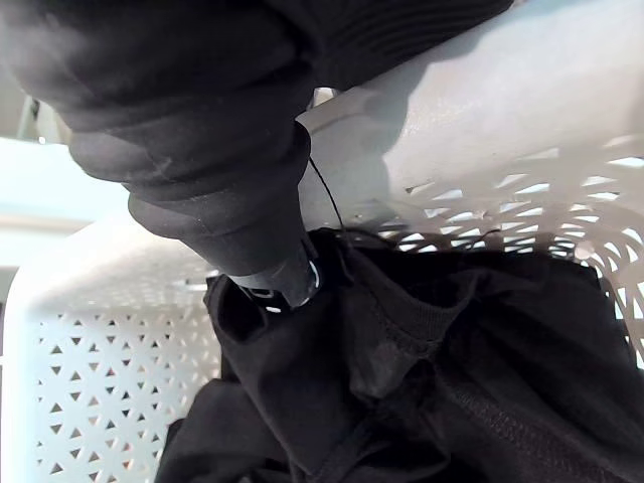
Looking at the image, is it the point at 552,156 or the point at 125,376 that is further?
the point at 125,376

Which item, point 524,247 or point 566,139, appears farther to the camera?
point 524,247

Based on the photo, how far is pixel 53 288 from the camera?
0.134 meters

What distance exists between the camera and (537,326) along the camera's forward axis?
0.129 meters

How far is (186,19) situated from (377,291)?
84 mm

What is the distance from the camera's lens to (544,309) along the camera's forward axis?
0.130 metres

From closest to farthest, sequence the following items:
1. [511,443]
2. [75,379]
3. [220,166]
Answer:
[220,166] < [511,443] < [75,379]

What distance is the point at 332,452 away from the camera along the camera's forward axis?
4.54 inches

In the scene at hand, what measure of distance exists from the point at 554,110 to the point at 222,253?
0.075 meters

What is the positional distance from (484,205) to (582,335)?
0.267 feet

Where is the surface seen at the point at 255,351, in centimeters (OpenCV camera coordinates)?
(-2.0, 3.3, 10.2)

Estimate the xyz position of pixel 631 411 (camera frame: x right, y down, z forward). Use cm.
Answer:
(11.6, 5.8, 10.7)

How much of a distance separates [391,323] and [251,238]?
0.192 feet

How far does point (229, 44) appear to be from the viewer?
0.041 meters

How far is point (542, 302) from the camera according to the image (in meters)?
0.131

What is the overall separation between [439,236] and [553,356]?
70 millimetres

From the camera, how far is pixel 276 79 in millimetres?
49

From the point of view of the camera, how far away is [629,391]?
4.35 inches

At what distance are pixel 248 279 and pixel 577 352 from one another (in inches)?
5.31

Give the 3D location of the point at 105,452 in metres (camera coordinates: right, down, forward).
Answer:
(-0.114, 0.109, 0.164)

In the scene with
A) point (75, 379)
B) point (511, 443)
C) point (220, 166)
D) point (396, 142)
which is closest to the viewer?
point (220, 166)

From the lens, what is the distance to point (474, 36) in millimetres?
62

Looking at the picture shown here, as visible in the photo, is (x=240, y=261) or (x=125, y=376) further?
(x=125, y=376)
